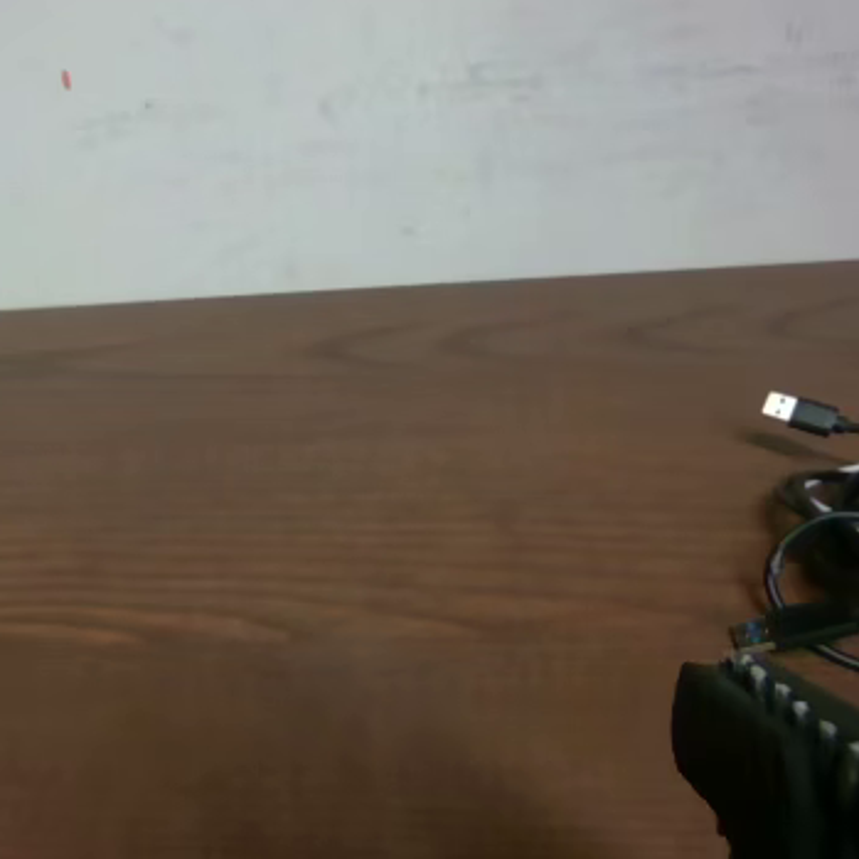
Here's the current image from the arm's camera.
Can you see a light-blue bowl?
no

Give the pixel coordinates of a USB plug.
(796, 414)

